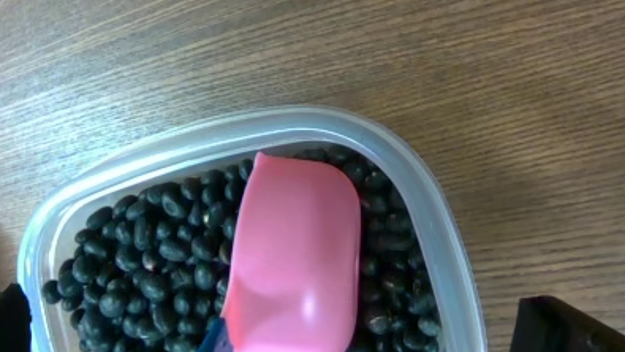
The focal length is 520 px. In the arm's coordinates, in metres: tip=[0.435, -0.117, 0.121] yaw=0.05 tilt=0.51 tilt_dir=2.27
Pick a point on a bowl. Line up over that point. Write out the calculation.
Bowl: at (209, 145)
Where the gripper would land: (356, 229)
Offset right in the image ≈ -0.048 m
Offset up in the image ≈ 0.027 m
Image right, in the arm's axes = (cos(yaw), sin(yaw)) = (cos(0.05), sin(0.05)) = (0.999, 0.050)
Image up, in the arm's axes = (-sin(yaw), cos(yaw)) = (-0.050, 0.999)
Move = offset right × image right + offset up × image up = -0.048 × (0.999, 0.050) + 0.027 × (-0.050, 0.999) = (-0.049, 0.025) m
New position = tip + move = (0.435, -0.117) + (-0.049, 0.025) = (0.386, -0.092) m
Distance to move = √((-0.049)² + 0.025²) = 0.055 m
Lined up before moving (within 0.02 m)? 0.055 ≥ 0.02, so no
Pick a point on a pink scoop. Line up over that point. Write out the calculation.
Pink scoop: at (290, 308)
Where the gripper would land: (356, 229)
Offset right in the image ≈ -0.016 m
Offset up in the image ≈ -0.021 m
Image right, in the arm's axes = (cos(yaw), sin(yaw)) = (cos(0.05), sin(0.05)) = (0.999, 0.050)
Image up, in the arm's axes = (-sin(yaw), cos(yaw)) = (-0.050, 0.999)
Move = offset right × image right + offset up × image up = -0.016 × (0.999, 0.050) + (-0.021) × (-0.050, 0.999) = (-0.015, -0.022) m
New position = tip + move = (0.435, -0.117) + (-0.015, -0.022) = (0.420, -0.139) m
Distance to move = √((-0.015)² + (-0.022)²) = 0.027 m
Lined up before moving (within 0.02 m)? 0.027 ≥ 0.02, so no
